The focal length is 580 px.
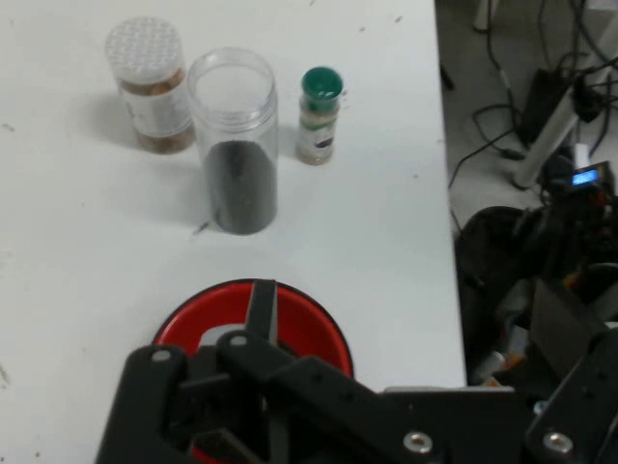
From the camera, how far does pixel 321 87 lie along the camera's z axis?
51.2 cm

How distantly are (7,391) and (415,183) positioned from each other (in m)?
0.41

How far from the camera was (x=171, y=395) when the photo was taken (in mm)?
117

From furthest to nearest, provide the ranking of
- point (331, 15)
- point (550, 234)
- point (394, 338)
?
point (550, 234)
point (331, 15)
point (394, 338)

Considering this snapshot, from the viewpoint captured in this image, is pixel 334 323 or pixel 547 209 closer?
pixel 334 323

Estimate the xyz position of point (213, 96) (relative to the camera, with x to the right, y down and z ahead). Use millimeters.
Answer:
(-69, -98, 422)

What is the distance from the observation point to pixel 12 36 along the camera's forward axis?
0.65 metres

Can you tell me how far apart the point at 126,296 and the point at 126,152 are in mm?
155

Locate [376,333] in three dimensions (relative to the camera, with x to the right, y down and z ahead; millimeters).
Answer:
(59, 91, 516)

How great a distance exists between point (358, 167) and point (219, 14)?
0.26 metres

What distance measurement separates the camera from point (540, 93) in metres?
1.31

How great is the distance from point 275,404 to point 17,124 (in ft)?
1.90

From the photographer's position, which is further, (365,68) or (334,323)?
(365,68)

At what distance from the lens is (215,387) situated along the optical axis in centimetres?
12.7

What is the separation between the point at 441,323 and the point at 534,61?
1.08m

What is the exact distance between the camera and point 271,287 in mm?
176

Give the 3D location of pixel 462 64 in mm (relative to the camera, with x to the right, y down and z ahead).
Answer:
(360, -396, 1392)

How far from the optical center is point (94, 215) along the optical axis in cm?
55.6

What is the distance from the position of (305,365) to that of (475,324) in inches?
33.96

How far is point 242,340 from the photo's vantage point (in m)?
0.14

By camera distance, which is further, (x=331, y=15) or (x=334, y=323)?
(x=331, y=15)

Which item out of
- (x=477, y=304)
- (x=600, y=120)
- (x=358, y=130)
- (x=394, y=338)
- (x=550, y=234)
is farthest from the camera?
(x=600, y=120)

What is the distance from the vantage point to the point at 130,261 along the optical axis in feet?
1.76
